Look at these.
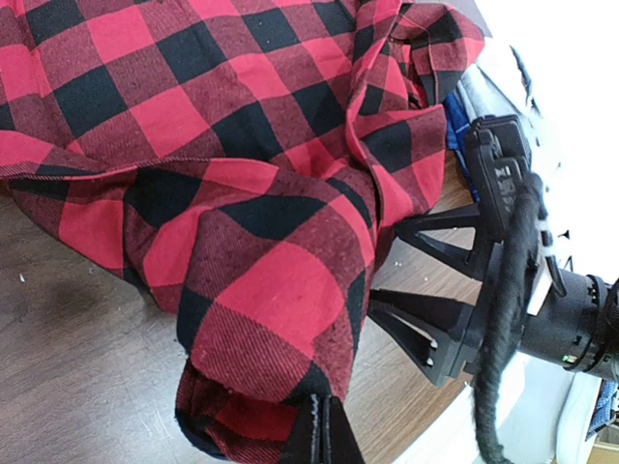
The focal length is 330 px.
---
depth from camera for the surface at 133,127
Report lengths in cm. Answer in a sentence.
The depth of the surface at 133,127 is 17.2 cm.
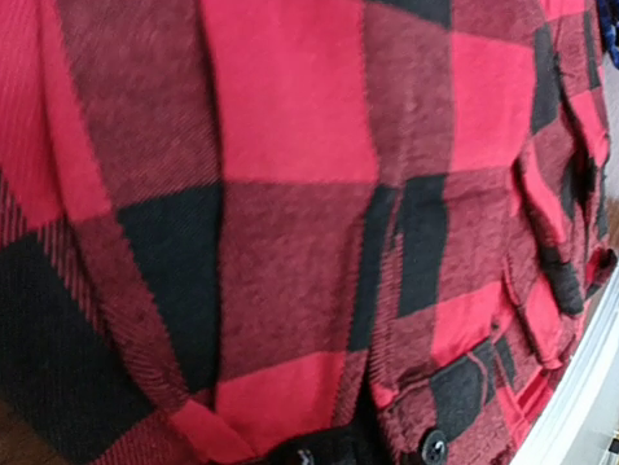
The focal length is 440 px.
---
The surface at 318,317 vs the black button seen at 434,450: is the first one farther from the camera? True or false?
False.
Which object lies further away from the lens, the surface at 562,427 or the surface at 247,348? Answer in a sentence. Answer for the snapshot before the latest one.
Between the surface at 562,427 and the surface at 247,348, the object deeper in the scene is the surface at 562,427.
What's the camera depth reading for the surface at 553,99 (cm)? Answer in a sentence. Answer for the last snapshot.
The camera is separated from the surface at 553,99 by 14.6 cm.
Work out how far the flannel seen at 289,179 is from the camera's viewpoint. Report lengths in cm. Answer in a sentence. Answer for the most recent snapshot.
The depth at the flannel seen at 289,179 is 7.5 cm.
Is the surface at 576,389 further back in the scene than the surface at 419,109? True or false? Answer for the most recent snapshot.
True.
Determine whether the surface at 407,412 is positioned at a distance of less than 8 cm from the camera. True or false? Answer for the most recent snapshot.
False.
